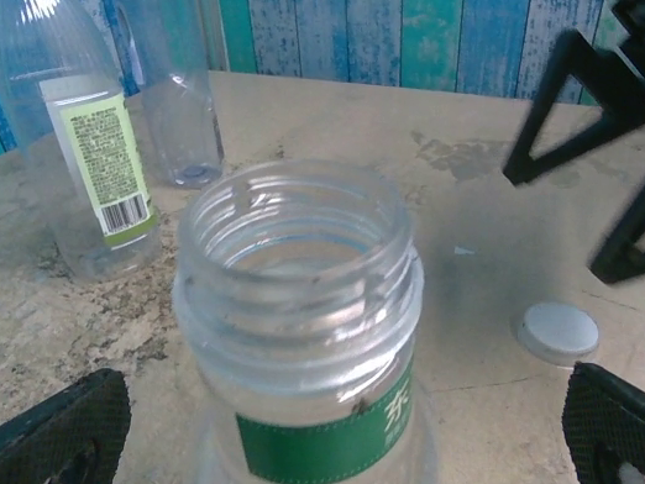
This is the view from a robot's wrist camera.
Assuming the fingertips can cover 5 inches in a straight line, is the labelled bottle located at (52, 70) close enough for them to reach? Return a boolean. false
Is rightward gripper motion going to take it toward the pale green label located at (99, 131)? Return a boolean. false
